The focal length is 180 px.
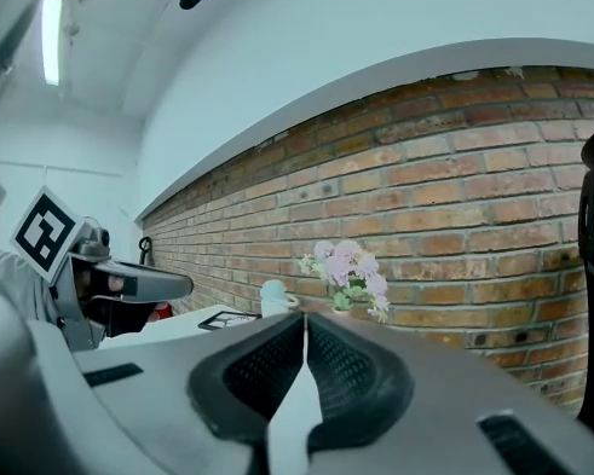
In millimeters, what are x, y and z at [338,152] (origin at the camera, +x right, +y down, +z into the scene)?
(117, -242, 482)

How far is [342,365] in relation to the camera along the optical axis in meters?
0.076

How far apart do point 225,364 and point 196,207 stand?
46.03 inches

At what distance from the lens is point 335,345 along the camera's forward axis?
8.1 cm

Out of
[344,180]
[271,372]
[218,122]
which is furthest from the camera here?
[218,122]

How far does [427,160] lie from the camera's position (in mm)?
346

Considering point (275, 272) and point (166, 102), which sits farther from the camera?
point (166, 102)

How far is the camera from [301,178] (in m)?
0.562

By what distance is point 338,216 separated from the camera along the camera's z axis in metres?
0.496

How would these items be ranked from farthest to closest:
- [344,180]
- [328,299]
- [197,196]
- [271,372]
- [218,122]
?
[197,196]
[218,122]
[328,299]
[344,180]
[271,372]

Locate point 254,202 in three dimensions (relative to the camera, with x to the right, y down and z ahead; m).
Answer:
(-0.167, -0.136, 0.702)

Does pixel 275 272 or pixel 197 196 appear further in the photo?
pixel 197 196

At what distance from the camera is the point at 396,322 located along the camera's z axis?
1.338 ft

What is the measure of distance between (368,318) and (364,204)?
30.3cm

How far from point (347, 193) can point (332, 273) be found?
23.9 cm

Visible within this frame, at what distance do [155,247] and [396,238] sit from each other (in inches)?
89.48

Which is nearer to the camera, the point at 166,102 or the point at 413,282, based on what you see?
the point at 413,282

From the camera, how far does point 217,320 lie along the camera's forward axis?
664mm

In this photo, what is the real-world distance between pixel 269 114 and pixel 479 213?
589mm

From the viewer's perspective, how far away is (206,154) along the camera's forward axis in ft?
2.180

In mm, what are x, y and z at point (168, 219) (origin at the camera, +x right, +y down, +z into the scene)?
(-1117, -138, 1424)

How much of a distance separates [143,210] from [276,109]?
194.6cm

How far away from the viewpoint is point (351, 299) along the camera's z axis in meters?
0.401
